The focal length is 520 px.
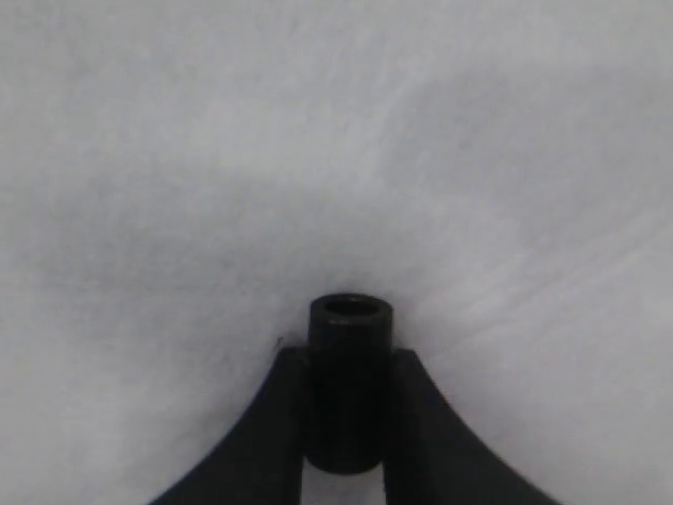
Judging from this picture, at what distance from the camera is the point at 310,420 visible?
10.9 cm

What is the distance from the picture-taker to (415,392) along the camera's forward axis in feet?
0.297

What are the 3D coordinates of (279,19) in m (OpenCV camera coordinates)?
(-0.011, -0.044, 0.097)

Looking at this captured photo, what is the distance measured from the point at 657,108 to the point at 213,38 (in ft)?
0.303

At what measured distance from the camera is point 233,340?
115 millimetres

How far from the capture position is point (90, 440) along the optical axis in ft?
0.391

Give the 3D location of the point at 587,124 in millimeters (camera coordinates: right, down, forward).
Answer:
(53, -27, 108)

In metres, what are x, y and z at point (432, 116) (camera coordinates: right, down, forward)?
(0.020, -0.028, 0.105)

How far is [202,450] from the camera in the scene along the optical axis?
0.122m

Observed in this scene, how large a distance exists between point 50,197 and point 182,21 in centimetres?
4.3

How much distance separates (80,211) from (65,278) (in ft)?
0.048

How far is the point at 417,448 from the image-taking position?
7.6 cm

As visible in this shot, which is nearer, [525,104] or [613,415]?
[525,104]

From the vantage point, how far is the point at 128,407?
0.118 meters

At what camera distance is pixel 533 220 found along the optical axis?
0.371 feet

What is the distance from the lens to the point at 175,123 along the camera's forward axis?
0.101m

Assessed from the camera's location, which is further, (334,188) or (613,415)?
(613,415)

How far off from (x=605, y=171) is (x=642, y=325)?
39mm

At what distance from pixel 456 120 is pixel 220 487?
0.079m
